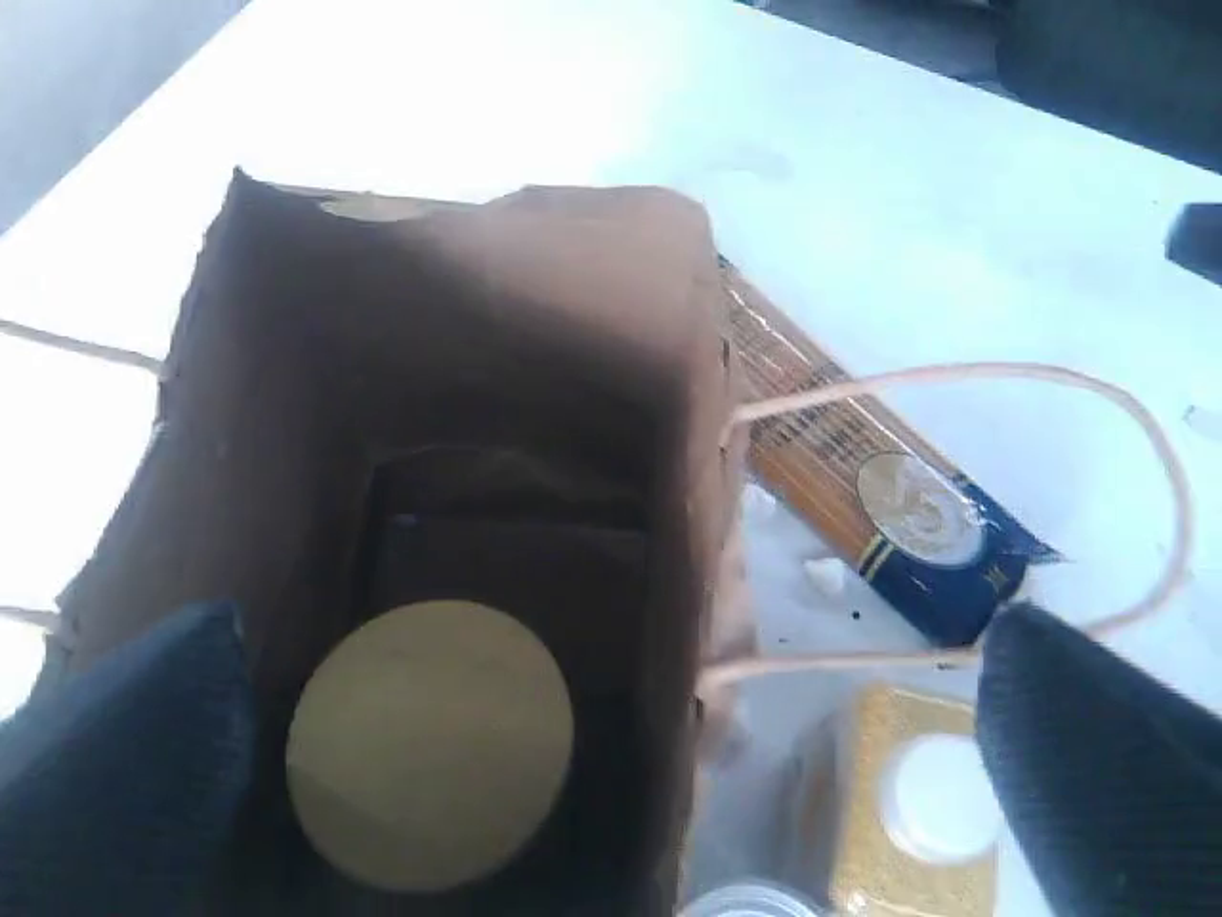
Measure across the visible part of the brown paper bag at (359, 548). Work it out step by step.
Physical size ≈ 15.1 cm
Edge pixels: (101, 539), (740, 562)
Apparent size = √((740 - 101)² + (562 - 539)²) = 639 px
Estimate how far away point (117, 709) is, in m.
0.089
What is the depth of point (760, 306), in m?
0.563
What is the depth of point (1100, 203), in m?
0.640
